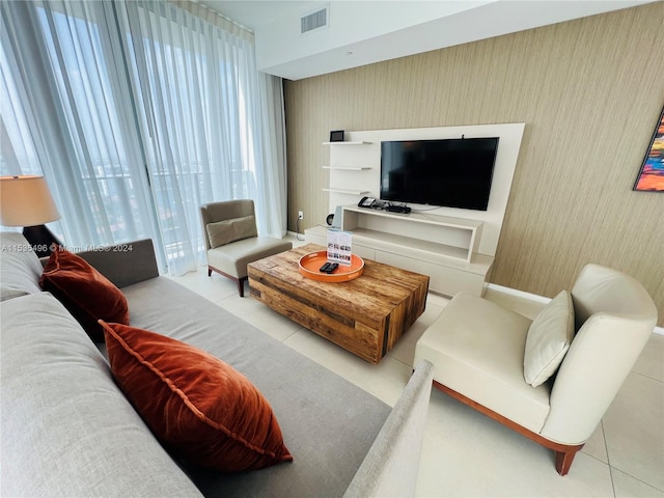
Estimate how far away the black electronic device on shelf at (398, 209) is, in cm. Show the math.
Edges: (385, 208), (411, 210)
Physical span ≈ 29.7 cm
Apparent span = √((411 − 385)² + (210 − 208)²) = 26 px
Focal length ≈ 270 px
Distance from the camera = focal length × physical span ÷ apparent span = 270 × 29.7 ÷ 26 = 308.4 cm
